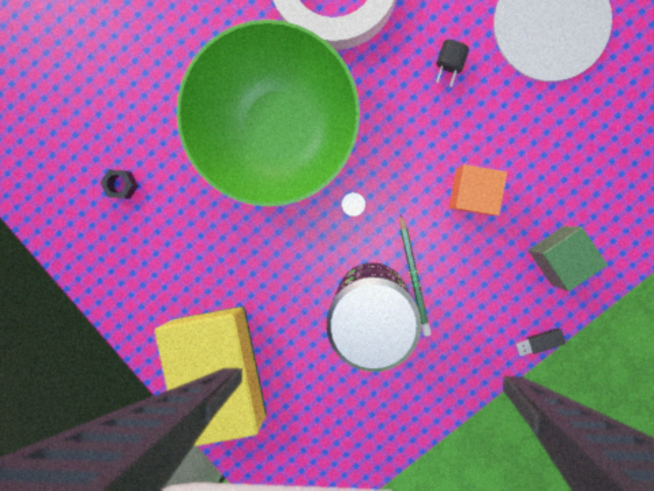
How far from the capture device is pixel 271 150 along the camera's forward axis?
43.9cm

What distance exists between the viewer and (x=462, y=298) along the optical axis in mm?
435

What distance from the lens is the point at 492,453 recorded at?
4.389ft

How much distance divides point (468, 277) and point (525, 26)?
232mm

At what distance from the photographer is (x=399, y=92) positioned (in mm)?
429

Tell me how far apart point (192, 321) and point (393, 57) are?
29.6cm

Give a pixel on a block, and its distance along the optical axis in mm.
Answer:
[477,190], 392 mm

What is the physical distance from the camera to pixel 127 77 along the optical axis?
0.450 meters

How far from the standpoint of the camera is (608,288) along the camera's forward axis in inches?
16.63

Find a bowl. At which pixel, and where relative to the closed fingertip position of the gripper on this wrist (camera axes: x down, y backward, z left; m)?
[267, 112], offset (-0.164, -0.289, 0.068)

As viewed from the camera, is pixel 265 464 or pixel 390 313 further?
pixel 265 464

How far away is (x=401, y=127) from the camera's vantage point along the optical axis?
1.413 feet

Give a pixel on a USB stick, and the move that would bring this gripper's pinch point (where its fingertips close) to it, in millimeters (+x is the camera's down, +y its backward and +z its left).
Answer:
(541, 343), offset (48, -274, -184)

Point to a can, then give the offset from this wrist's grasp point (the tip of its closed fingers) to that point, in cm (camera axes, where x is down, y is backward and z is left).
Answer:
[374,318], offset (0.8, -17.3, -1.8)

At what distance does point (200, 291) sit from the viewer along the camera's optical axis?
457 millimetres

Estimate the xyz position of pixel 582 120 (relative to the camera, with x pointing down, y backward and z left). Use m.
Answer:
(-0.114, -0.416, -0.234)

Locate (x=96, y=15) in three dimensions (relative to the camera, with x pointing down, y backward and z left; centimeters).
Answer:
(-21.1, -44.9, 21.2)

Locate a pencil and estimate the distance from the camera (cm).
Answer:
(414, 277), 43.1 cm

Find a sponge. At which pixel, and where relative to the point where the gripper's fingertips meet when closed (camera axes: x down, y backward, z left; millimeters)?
[210, 352], offset (51, -269, 115)

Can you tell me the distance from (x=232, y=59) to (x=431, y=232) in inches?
9.19

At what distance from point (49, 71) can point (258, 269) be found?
26.6cm
